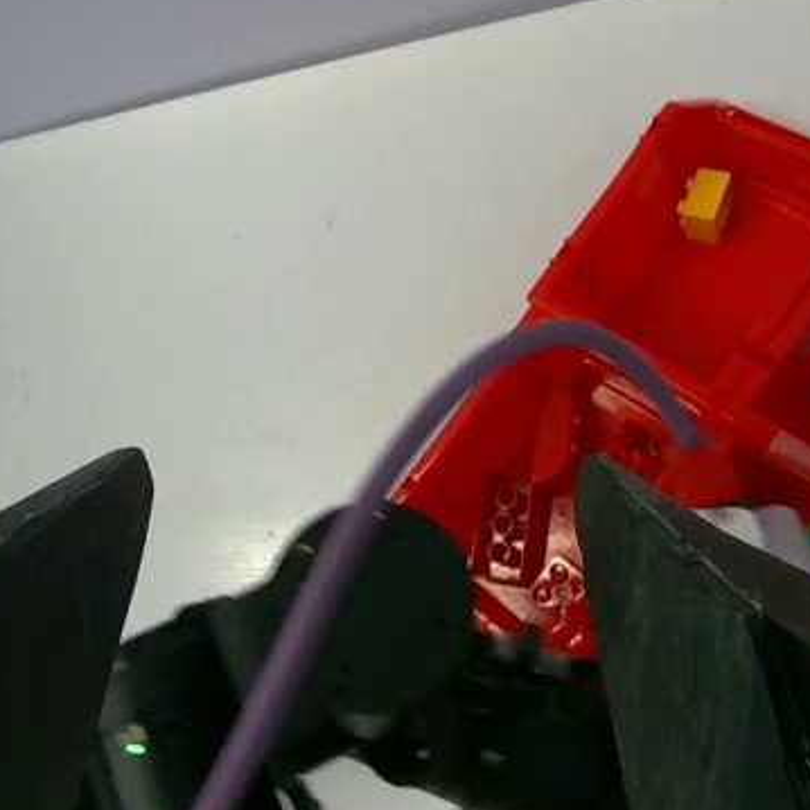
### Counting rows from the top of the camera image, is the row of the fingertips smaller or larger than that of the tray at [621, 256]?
Larger

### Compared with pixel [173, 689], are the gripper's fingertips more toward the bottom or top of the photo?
Top

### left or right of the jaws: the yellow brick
right

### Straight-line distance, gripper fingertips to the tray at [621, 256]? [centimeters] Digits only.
40.1

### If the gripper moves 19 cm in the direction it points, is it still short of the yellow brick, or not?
Yes

